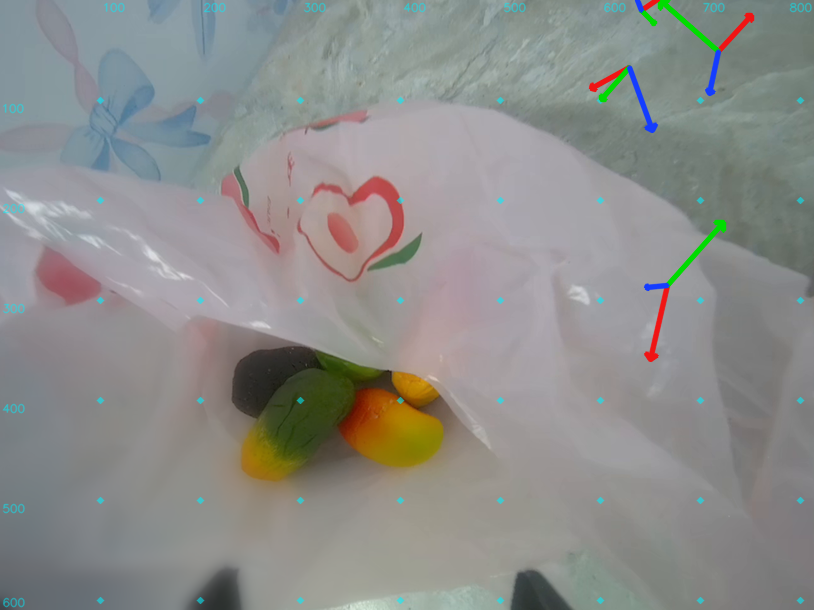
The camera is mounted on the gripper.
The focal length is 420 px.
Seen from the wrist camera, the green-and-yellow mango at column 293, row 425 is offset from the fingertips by 5.7 centimeters to the left.
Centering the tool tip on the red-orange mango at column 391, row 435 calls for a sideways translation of 0.4 centimeters to the right.
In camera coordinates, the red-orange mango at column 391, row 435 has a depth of 27.7 centimeters.
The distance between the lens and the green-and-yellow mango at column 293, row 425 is 26.5 centimeters.
